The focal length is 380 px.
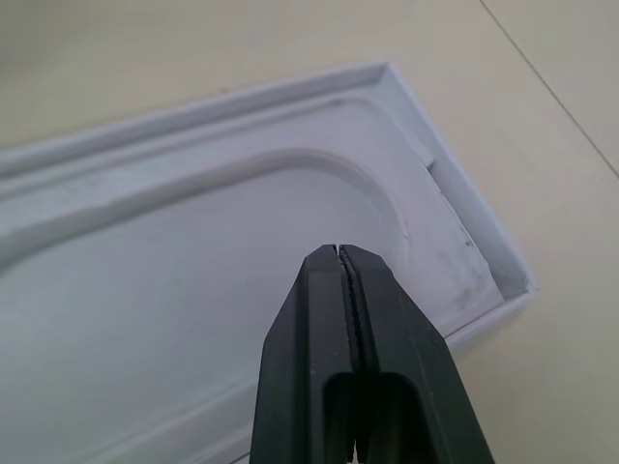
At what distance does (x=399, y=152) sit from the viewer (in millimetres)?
139

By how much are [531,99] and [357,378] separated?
0.659 feet

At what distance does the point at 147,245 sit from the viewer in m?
0.108

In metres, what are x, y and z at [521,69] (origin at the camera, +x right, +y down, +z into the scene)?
(0.119, -0.089, 0.206)

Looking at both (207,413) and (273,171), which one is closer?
(207,413)

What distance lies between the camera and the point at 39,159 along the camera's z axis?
0.362ft

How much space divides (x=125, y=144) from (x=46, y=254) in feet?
0.131

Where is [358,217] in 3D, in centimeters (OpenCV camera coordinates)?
(1.7, -0.5, 12.4)

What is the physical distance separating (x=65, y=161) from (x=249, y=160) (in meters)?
0.055

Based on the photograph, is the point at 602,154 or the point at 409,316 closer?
the point at 409,316

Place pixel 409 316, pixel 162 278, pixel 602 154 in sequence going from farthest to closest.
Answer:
pixel 602 154 → pixel 162 278 → pixel 409 316

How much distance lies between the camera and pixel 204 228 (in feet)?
0.371

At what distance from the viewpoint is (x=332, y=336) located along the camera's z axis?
2.43 inches

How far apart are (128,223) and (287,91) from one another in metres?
0.071

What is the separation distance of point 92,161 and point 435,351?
108mm

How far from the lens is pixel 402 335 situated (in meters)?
0.063

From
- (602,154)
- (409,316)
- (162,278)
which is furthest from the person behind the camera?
(602,154)

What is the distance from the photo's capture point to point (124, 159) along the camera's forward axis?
0.116 m

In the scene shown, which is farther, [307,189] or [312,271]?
[307,189]

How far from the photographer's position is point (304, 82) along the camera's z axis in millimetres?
138

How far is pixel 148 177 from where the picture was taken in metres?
0.114

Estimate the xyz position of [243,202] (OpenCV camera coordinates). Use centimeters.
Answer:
(-1.9, -0.9, 11.9)

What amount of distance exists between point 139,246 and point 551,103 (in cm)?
21.3
